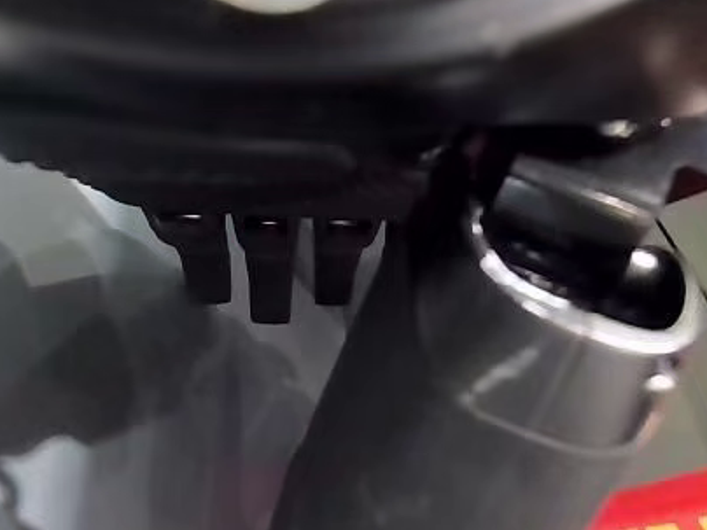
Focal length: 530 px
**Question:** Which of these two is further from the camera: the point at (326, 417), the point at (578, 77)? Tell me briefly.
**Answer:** The point at (326, 417), by depth.

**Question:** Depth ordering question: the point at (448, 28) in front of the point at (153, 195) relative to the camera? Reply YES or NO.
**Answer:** YES

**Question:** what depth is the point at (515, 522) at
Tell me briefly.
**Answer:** 60 millimeters, roughly.

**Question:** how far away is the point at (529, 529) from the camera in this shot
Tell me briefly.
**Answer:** Estimated at 61 millimeters.

